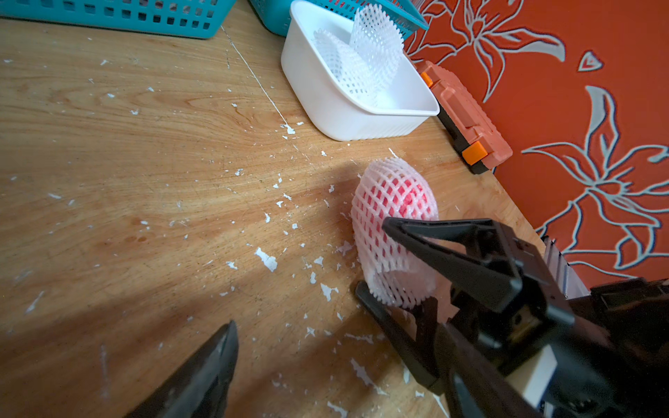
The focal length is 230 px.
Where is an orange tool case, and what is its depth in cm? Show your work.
Position in the image: (479, 144)
Edge pixels: (421, 62), (495, 166)
Size in pixels = sqrt((495 - 421)^2 + (166 - 62)^2) = 128 px
Physical size: about 27.1 cm
Distance from the camera = focal length * physical size / size in pixels = 230 * 27.1 / 128 = 48.7 cm
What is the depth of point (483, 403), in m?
0.066
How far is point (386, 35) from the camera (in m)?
0.294
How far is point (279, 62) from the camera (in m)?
0.307
